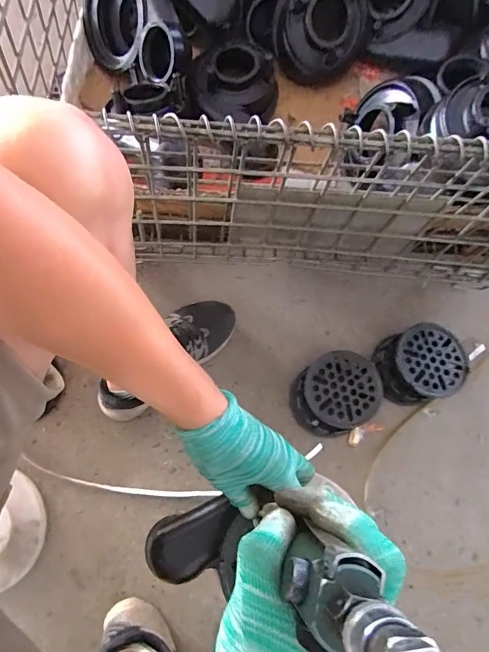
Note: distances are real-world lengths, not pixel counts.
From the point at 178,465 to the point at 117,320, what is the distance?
1.642ft

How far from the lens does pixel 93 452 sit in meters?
0.683

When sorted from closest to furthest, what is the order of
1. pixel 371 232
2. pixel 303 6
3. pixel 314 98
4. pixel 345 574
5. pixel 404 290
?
pixel 345 574 < pixel 371 232 < pixel 303 6 < pixel 314 98 < pixel 404 290

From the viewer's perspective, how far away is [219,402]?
34.7 centimetres

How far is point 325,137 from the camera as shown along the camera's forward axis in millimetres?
427

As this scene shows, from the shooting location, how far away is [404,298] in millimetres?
821

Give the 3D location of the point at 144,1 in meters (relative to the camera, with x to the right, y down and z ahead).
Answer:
(-0.147, -0.455, 0.615)

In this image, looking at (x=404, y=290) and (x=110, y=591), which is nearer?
(x=110, y=591)

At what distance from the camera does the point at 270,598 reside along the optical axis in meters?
0.206

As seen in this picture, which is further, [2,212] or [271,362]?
[271,362]

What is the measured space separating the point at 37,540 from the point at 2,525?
0.067 metres

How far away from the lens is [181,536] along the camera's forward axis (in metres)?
0.440

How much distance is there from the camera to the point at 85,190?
285 millimetres

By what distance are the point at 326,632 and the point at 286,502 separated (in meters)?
0.086

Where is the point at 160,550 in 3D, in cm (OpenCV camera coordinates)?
(-9.8, 25.9, 43.6)

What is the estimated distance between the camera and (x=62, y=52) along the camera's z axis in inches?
24.16

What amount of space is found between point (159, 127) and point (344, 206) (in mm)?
234

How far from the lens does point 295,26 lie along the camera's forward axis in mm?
662

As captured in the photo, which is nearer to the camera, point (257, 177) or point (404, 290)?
point (257, 177)

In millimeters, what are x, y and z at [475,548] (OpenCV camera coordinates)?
(389, 384, 700)

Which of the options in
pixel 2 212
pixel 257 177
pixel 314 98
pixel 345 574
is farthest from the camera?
pixel 314 98

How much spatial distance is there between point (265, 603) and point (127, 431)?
1.786 ft

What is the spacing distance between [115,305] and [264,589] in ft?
0.623
